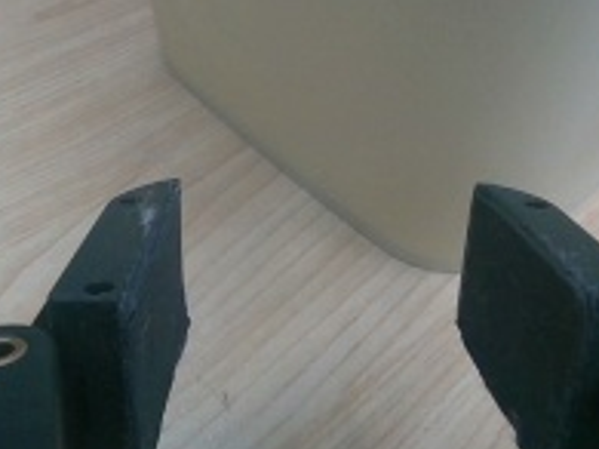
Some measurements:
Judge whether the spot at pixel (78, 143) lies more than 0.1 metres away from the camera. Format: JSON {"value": true}
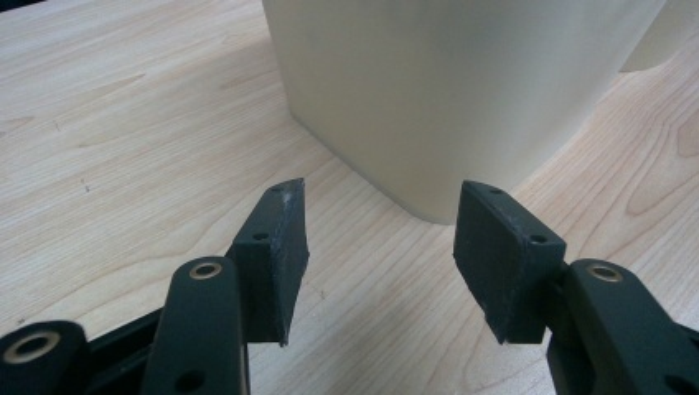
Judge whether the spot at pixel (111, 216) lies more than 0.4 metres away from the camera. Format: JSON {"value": false}
